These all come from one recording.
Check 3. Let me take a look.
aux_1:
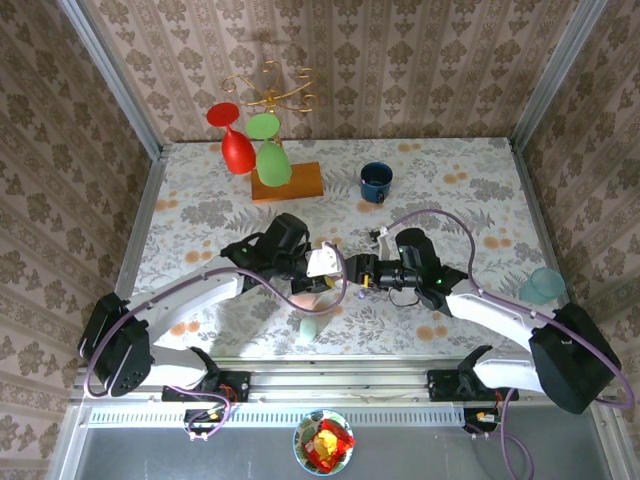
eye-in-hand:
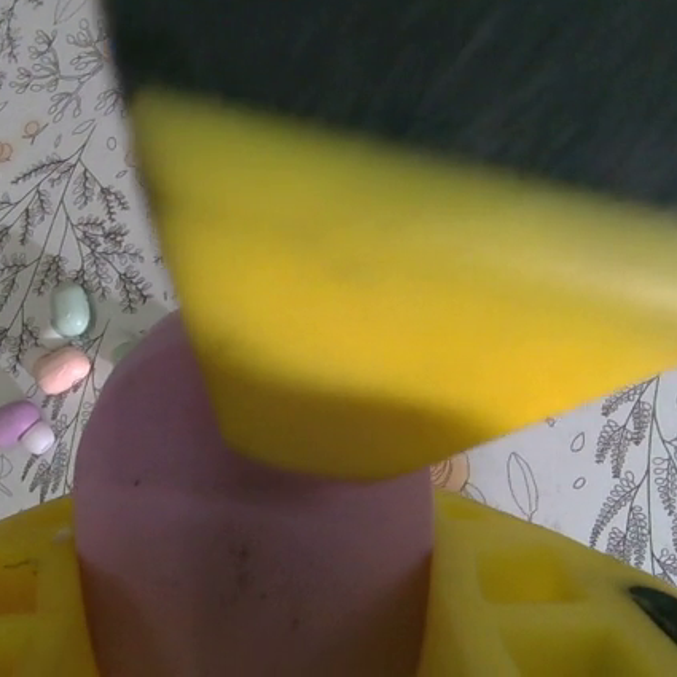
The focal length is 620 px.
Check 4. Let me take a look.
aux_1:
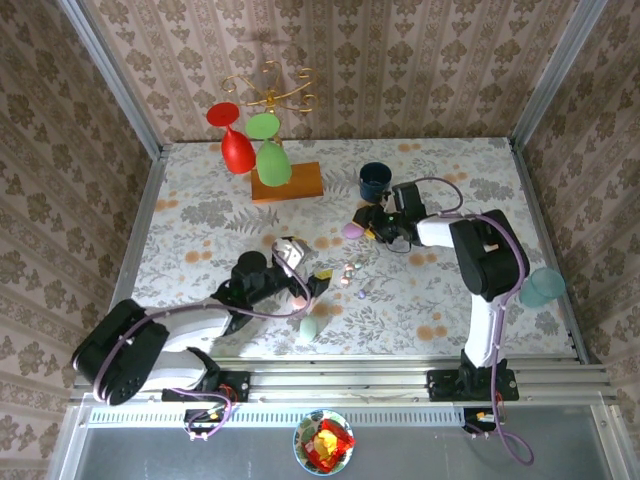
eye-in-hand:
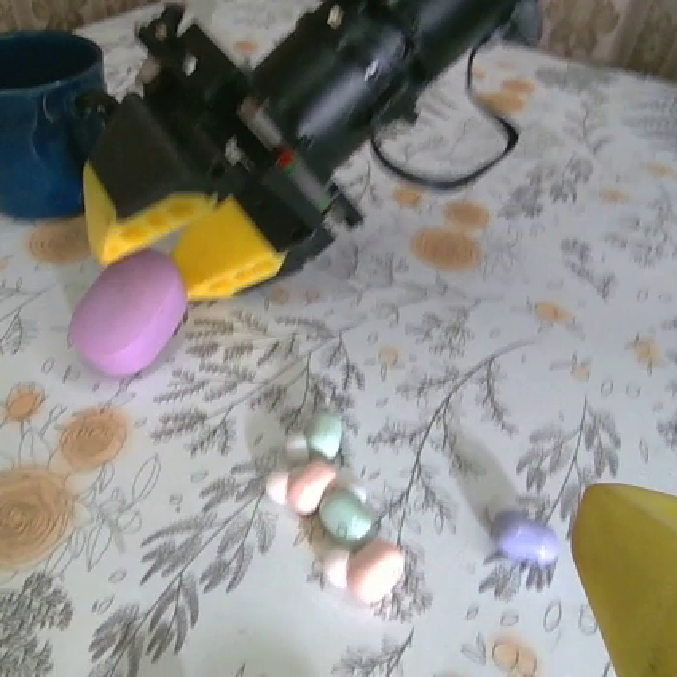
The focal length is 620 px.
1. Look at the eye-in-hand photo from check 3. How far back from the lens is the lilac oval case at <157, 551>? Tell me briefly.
The distance from the camera to the lilac oval case at <157, 551> is 6.4 cm.
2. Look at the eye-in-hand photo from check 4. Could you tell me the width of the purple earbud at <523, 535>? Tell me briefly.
Measured across, the purple earbud at <523, 535> comes to 1.6 cm.
